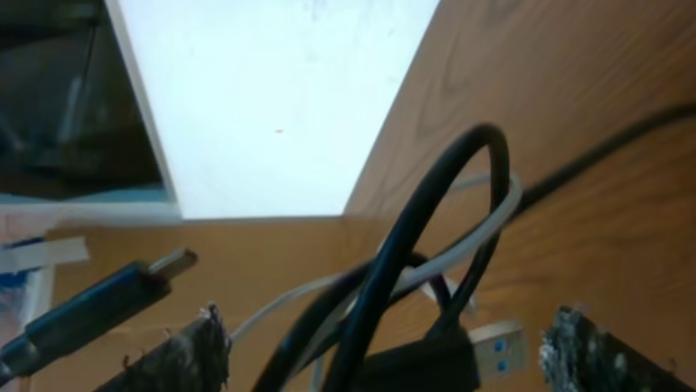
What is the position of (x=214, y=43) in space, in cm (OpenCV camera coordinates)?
(-16.1, -18.5, 56.5)

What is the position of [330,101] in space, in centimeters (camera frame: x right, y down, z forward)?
(-2.5, -13.9, 68.6)

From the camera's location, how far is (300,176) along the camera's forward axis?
0.89m

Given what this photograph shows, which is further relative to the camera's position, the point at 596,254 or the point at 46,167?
the point at 46,167

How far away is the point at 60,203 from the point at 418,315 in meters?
0.79

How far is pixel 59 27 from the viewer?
1142mm

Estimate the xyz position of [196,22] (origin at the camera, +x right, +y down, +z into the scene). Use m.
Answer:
(-0.173, -0.199, 0.534)

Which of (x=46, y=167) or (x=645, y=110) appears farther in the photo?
(x=46, y=167)

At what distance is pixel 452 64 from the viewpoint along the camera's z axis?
1.628ft

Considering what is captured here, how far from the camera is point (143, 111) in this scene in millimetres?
686

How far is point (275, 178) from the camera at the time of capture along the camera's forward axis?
0.90 meters

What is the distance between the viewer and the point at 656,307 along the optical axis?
24.9 centimetres

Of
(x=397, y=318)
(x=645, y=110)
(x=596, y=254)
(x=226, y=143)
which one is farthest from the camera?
(x=226, y=143)

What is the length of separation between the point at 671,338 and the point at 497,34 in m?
0.28

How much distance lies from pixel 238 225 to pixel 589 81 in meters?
0.86

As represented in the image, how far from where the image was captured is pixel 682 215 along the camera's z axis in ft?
0.77

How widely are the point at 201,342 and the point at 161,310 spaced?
3.105 ft

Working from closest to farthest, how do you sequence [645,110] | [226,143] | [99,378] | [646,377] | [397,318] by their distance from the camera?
[646,377]
[645,110]
[397,318]
[226,143]
[99,378]

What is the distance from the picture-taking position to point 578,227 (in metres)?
0.31

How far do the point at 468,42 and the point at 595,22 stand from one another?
0.582ft

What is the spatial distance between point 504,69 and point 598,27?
0.369ft

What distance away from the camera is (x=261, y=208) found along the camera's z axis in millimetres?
1023

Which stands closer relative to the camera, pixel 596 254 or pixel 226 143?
pixel 596 254
